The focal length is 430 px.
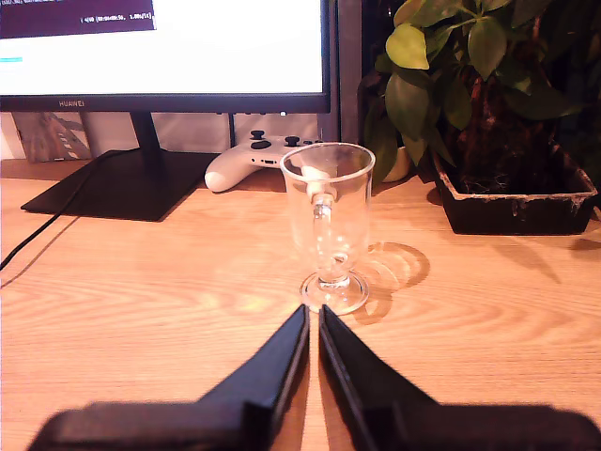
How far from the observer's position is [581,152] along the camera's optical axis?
451 millimetres

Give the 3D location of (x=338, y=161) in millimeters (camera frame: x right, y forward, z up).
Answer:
(23, 301, 46)

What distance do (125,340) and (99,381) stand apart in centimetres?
3.6

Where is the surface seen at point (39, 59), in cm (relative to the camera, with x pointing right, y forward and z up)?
(-29.8, 48.0, 18.6)

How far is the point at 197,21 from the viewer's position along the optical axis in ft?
1.372

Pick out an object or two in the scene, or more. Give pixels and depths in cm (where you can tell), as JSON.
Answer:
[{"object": "clear glass footed cup", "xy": [329, 225]}, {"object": "potted green plant", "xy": [487, 103], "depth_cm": 40.9}]

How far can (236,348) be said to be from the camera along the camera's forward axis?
29.8 cm

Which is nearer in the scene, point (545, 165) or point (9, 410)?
point (9, 410)

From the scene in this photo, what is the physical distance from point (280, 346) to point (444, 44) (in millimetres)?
369

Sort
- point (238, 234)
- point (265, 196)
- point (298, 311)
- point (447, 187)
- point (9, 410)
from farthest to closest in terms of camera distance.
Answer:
point (265, 196) → point (238, 234) → point (447, 187) → point (9, 410) → point (298, 311)

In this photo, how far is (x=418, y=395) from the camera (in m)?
0.082

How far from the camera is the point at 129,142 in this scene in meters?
0.637

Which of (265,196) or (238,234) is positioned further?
(265,196)

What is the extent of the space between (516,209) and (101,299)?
361 mm

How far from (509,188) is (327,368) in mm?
405

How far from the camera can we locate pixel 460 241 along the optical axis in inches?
15.28

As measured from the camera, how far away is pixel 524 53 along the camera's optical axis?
38.0cm

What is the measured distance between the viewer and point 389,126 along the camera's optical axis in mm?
470
